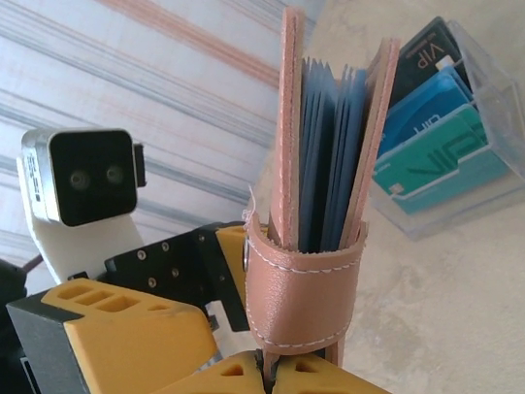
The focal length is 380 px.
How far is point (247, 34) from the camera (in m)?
0.657
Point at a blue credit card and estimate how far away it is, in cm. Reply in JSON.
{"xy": [442, 92], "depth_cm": 26.2}
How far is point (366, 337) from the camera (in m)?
0.340
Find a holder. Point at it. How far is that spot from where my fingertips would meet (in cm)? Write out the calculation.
Where the fingertips would meet: at (272, 368), depth ≈ 9.4 cm
Holder: at (479, 164), depth ≈ 25.1 cm
Ahead = object depth - fingertip depth = 25.1 - 9.4 = 15.7 cm
Right of the fingertips ≈ 13.8 cm
Down from the fingertips ≈ -7.8 cm
Total distance = sqrt(ahead^2 + right^2 + down^2) = sqrt(15.7^2 + 13.8^2 + (-7.8)^2) = 22.3 cm
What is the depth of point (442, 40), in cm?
26.4
